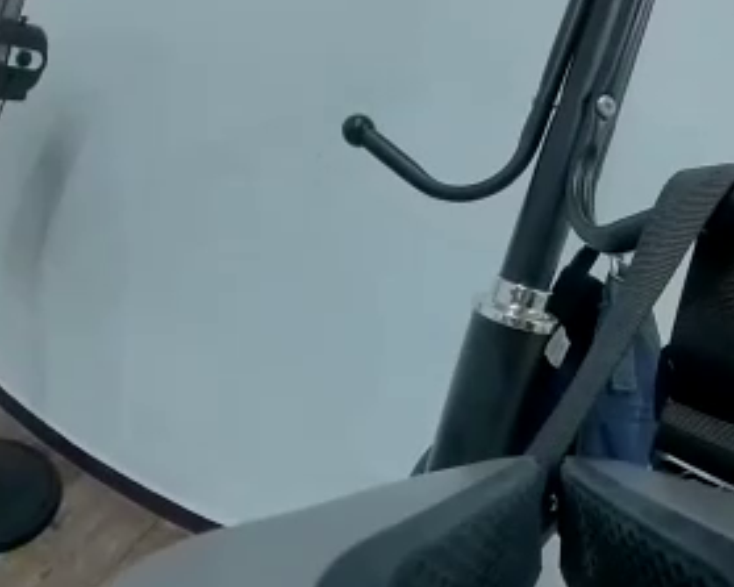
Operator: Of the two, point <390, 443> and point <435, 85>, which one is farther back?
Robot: point <390, 443>
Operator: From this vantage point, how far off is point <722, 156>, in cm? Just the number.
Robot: 60.1
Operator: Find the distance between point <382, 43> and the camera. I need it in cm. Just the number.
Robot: 78.2
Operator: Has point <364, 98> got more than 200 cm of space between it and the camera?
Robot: no
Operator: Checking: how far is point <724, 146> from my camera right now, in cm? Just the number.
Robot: 59.4
